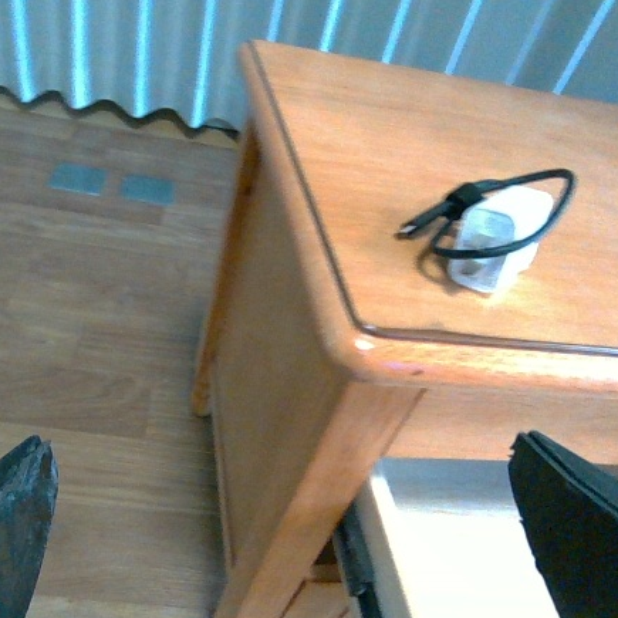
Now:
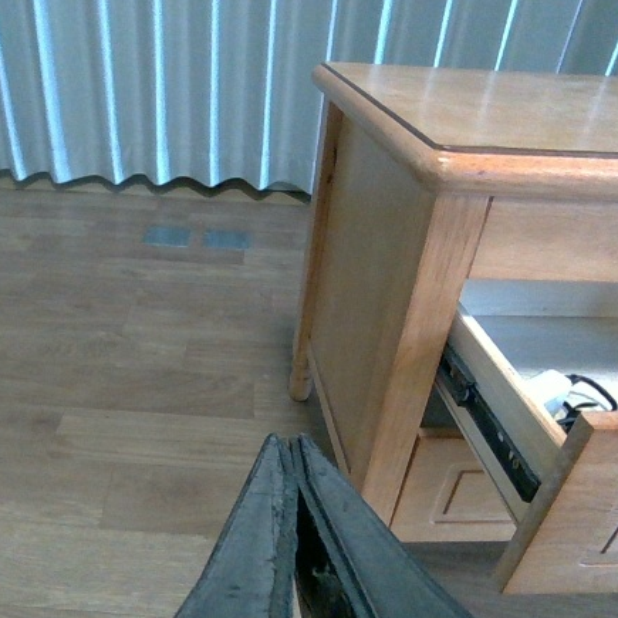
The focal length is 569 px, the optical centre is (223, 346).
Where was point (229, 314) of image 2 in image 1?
[134, 292]
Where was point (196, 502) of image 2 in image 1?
[64, 551]
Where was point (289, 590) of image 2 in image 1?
on the gripper
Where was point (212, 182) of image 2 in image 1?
[138, 112]
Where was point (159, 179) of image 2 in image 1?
[77, 101]
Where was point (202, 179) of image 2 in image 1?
[127, 107]
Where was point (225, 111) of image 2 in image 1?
[156, 30]
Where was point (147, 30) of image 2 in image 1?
out of view
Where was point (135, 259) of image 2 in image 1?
[35, 207]
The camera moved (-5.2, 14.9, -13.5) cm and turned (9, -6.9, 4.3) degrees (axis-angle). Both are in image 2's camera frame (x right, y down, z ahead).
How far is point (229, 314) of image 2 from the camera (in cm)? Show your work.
In image 1: (134, 292)
Lens distortion: small
Corrected for the turn = (134, 292) rotated by (-9, 6.9, -4.3) degrees = (203, 386)
Parallax in y = 386 - 314 = 72 px
Pixels from centre = 386 - 346 = 40 px
Depth = (focal length · move down - pixels from centre · move ahead) / parallax = (569 · 14.9 - 40 · (-13.5)) / 72 = (8478.1 - (-540)) / 72 = 9018.1 / 72 = 125.3 cm
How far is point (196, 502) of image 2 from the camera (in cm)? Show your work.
In image 1: (64, 551)
Lens distortion: small
Corrected for the turn = (64, 551) rotated by (-9, 6.9, -4.3) degrees = (147, 662)
Parallax in y = 662 - 502 = 160 px
Pixels from centre = 662 - 346 = 316 px
Depth = (focal length · move down - pixels from centre · move ahead) / parallax = (569 · 14.9 - 316 · (-13.5)) / 160 = (8478.1 - (-4266)) / 160 = 12744.1 / 160 = 79.7 cm
